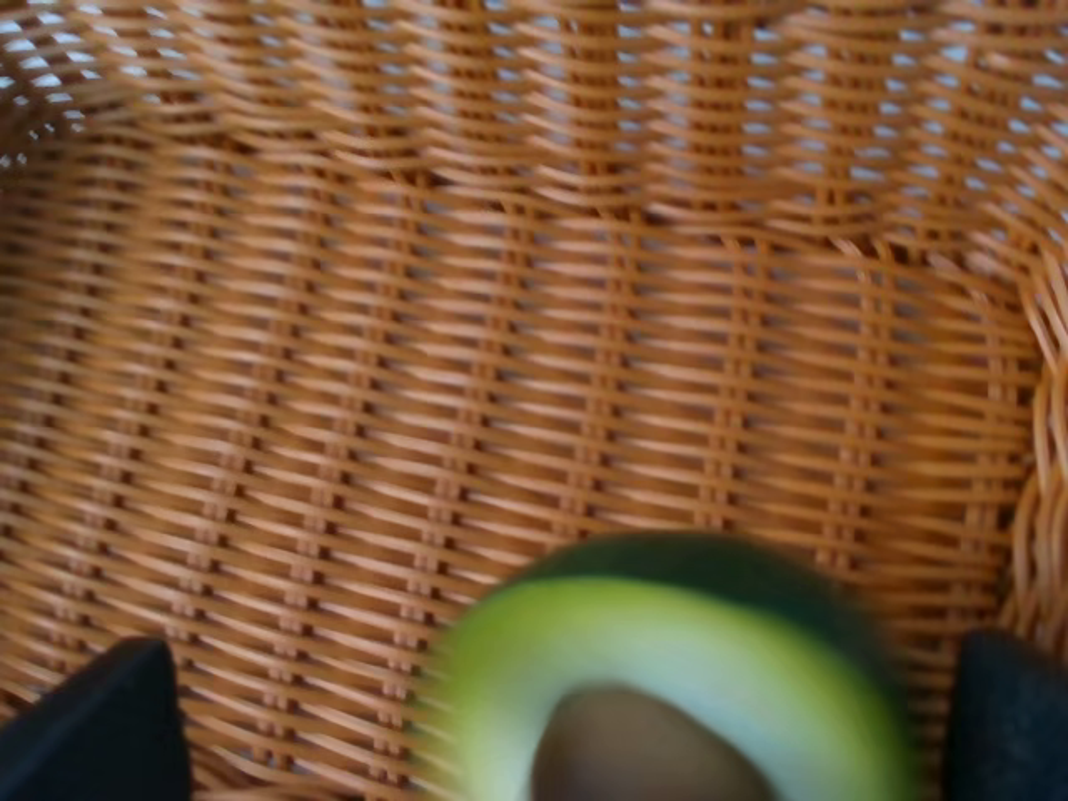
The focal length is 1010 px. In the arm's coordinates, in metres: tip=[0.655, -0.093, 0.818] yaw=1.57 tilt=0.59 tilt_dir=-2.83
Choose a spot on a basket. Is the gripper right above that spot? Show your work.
Basket: pixel (397, 299)
Going straight down, the gripper lands at: (626, 619)
Gap right in the image ≈ -0.053 m
Gap up in the image ≈ 0.073 m
Image right, in the arm's axes = (cos(yaw), sin(yaw)) = (cos(1.57), sin(1.57)) = (0.001, 1.000)
Image up, in the arm's axes = (-sin(yaw), cos(yaw)) = (-1.000, 0.001)
Move = gap right * image right + gap up * image up = -0.053 * (0.001, 1.000) + 0.073 * (-1.000, 0.001) = (-0.073, -0.053) m
Goal = tip + move = (0.655, -0.093) + (-0.073, -0.053) = (0.582, -0.146) m
Length of the move = sqrt((-0.073)^2 + (-0.053)^2) = 0.090 m
Lined up (within 0.02 m)? 0.090 >= 0.02, so no
